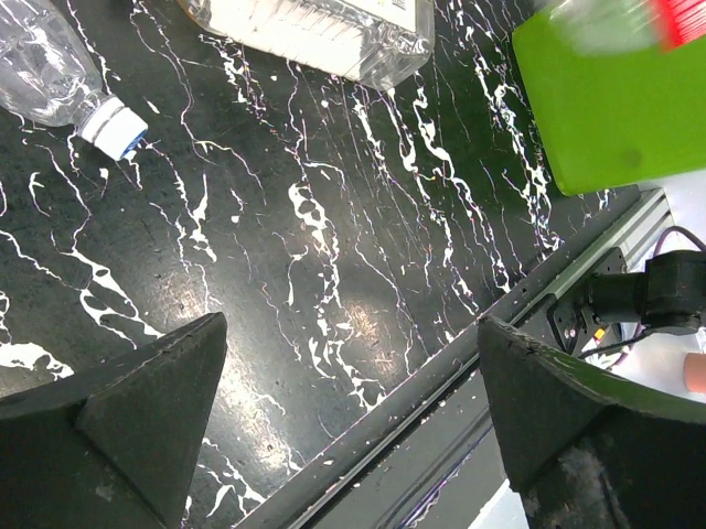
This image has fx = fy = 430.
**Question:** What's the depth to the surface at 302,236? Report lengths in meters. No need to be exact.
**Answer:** 0.35 m

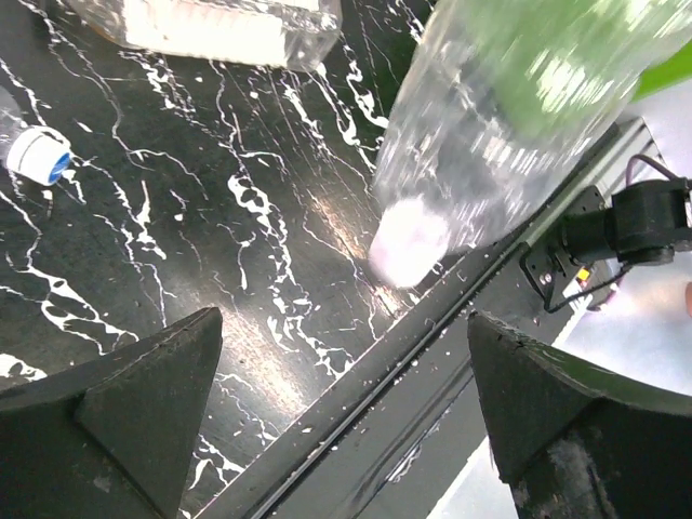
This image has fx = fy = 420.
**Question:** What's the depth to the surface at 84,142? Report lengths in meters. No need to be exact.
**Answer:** 0.32 m

